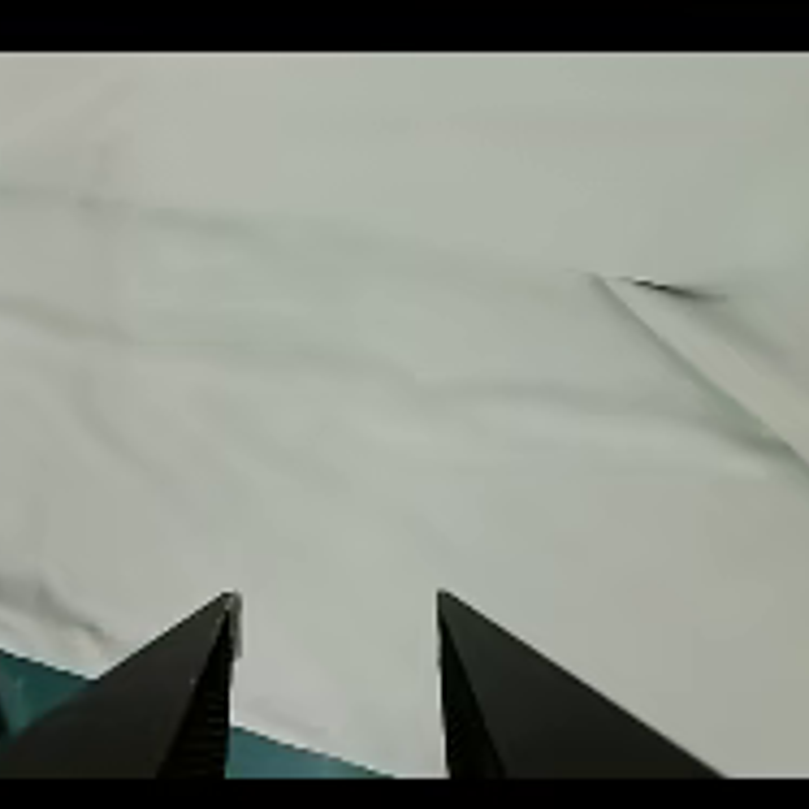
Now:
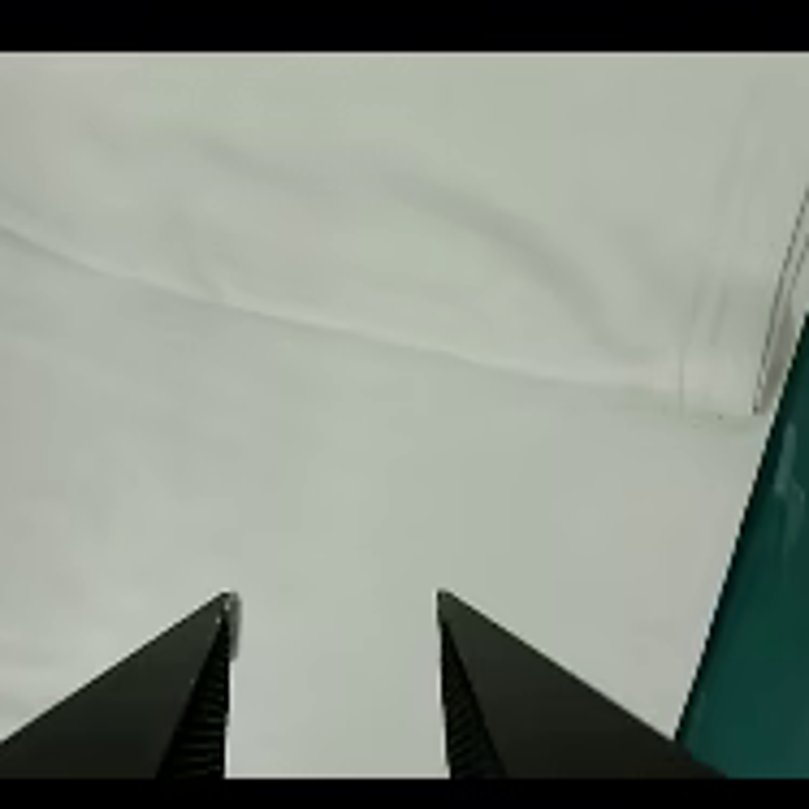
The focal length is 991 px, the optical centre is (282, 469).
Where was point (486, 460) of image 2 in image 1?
[586, 479]
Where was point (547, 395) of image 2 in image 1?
[643, 413]
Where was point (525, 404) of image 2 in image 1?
[622, 423]
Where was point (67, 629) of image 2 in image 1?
hidden
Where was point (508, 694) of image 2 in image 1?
on the gripper
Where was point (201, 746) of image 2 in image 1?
on the gripper
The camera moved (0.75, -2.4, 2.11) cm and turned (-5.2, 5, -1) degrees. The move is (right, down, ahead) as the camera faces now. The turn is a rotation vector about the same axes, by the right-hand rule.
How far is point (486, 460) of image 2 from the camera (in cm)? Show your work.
Same point in image 1: (586, 479)
Lens distortion: small
Without the rotation = (586, 479) rotated by (5.2, -5, 1) degrees = (495, 394)
Parallax in y = 394 - 460 = -66 px
Pixels from centre = 394 - 469 = -75 px
Depth = (focal length * move down - pixels from centre * move ahead) / parallax = (991 * (-2.4) - (-75) * 2.11) / (-66) = (-2378.4 - (-158.25)) / (-66) = -2220.15 / (-66) = 33.6 cm
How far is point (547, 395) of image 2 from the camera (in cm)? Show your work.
Same point in image 1: (643, 413)
Lens distortion: small
Without the rotation = (643, 413) rotated by (5.2, -5, 1) degrees = (552, 330)
Parallax in y = 330 - 395 = -65 px
Pixels from centre = 330 - 469 = -139 px
Depth = (focal length * move down - pixels from centre * move ahead) / parallax = (991 * (-2.4) - (-139) * 2.11) / (-65) = (-2378.4 - (-293.29)) / (-65) = -2085.11 / (-65) = 32.1 cm
